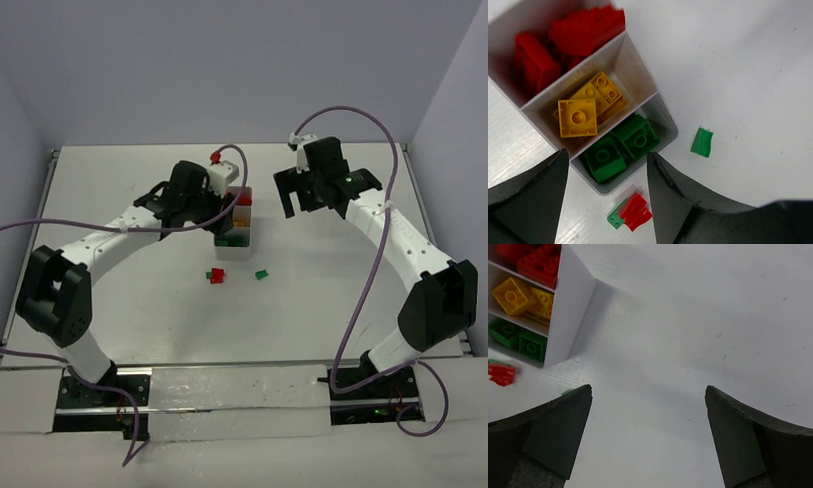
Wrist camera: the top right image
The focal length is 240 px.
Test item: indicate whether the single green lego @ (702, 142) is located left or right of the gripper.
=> Compared with the jaws, the single green lego @ (702, 142) is off to the right.
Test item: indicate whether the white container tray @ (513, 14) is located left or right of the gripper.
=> Compared with the jaws, the white container tray @ (513, 14) is off to the left.
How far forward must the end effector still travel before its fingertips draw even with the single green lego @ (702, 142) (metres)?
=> The single green lego @ (702, 142) lies ahead of the gripper tips, along the gripper axis, by 0.087 metres.
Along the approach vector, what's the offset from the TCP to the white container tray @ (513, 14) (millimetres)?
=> To be level with the white container tray @ (513, 14), the gripper must still advance 65 millimetres.
